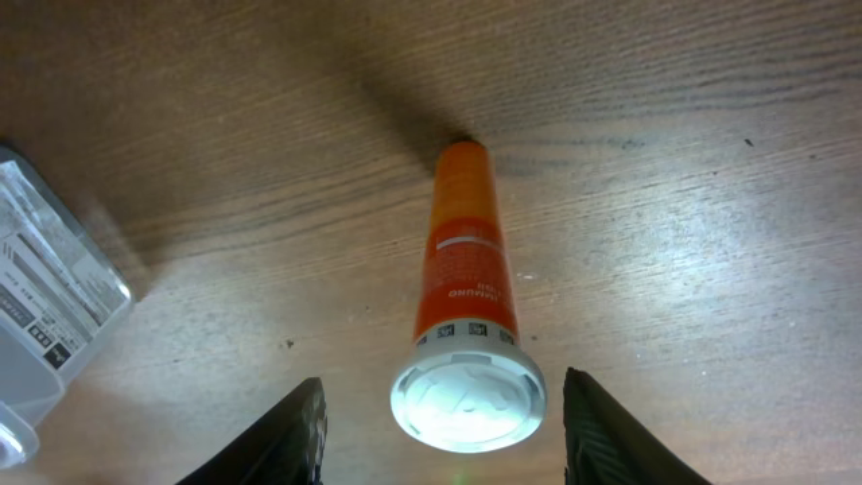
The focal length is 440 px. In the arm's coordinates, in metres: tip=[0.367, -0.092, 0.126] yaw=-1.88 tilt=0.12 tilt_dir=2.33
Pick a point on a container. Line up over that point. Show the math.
Container: at (468, 388)
Where the gripper would land: (426, 399)
Gap right in the image ~ 0.008 m
Gap up in the image ~ 0.004 m
Image right, in the arm's axes = (cos(yaw), sin(yaw)) = (cos(-1.88), sin(-1.88)) = (-0.304, -0.953)
Image up, in the arm's axes = (-sin(yaw), cos(yaw)) = (0.953, -0.304)
Move = gap right * image right + gap up * image up = 0.008 * (-0.304, -0.953) + 0.004 * (0.953, -0.304) = (0.001, -0.009) m
Target = tip + move = (0.367, -0.092) + (0.001, -0.009) = (0.368, -0.101) m
Distance to move = sqrt(0.001**2 + (-0.009)**2) = 0.009 m
Lined up already (within 0.02 m)? 0.009 < 0.02, so yes
